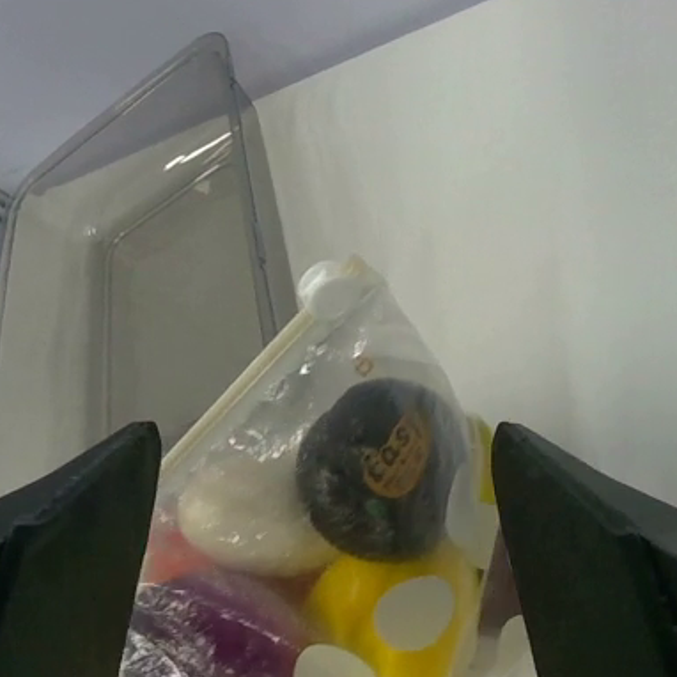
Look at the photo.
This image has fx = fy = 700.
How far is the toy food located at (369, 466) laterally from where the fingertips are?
1.4 centimetres to the right, approximately.

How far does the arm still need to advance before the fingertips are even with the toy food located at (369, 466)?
3.4 centimetres forward.

